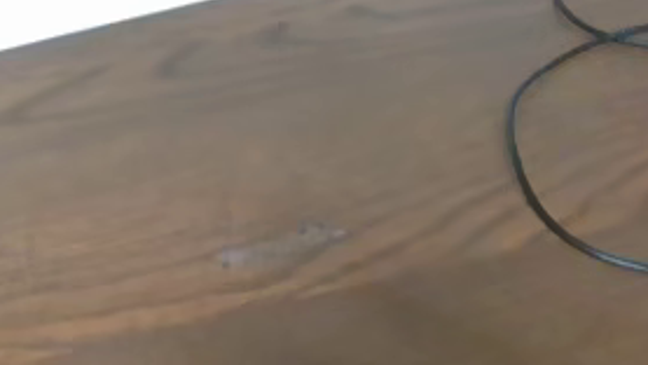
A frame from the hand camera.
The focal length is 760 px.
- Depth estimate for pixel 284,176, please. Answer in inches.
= 20.9
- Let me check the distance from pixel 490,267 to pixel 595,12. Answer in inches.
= 10.7
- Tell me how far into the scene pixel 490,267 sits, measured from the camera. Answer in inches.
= 18.3
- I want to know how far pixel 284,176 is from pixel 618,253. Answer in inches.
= 8.4
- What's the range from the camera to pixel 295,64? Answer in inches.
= 24.4
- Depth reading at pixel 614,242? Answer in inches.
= 18.7
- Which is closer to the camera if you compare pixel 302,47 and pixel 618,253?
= pixel 618,253
